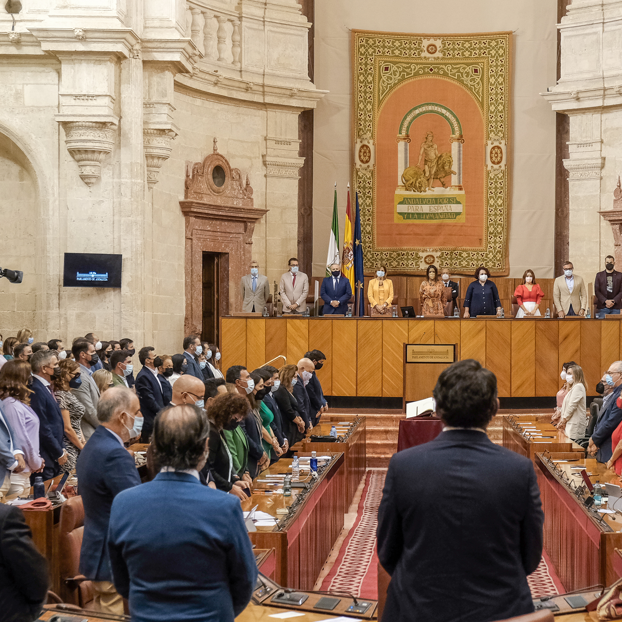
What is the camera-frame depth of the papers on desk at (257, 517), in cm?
548.0
